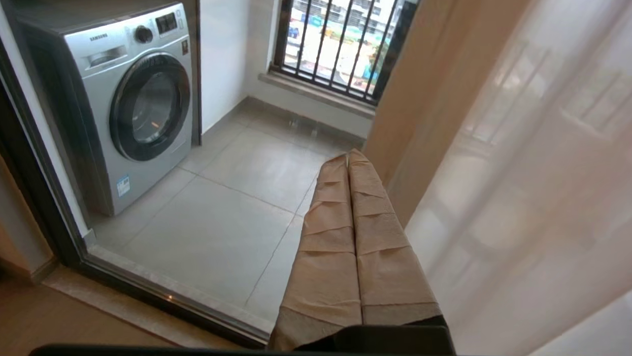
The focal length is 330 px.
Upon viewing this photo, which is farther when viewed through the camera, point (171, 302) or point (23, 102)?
point (171, 302)

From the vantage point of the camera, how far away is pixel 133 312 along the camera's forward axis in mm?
1212

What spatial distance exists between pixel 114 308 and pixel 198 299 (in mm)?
296

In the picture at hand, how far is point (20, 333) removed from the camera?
1102 millimetres

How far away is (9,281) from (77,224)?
0.966ft

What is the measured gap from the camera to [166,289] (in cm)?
125.9

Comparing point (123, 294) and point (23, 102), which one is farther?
point (123, 294)

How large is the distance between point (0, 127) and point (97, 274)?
0.629 m

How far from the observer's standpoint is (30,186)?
99.5cm

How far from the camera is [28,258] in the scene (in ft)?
3.755

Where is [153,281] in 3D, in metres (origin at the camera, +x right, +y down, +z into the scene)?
(-0.634, 0.406, 1.292)

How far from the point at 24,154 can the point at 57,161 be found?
0.168 meters

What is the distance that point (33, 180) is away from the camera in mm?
972

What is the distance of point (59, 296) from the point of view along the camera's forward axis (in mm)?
1204

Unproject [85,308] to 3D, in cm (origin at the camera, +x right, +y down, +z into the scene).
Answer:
(-82.9, 47.0, 119.3)

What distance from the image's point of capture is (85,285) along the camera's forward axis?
1.247 meters

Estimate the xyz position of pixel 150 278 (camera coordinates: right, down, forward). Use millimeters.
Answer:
(-656, 400, 1312)

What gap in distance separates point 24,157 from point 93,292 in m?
0.578

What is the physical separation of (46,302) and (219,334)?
618 mm

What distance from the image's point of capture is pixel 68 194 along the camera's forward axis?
3.817 ft
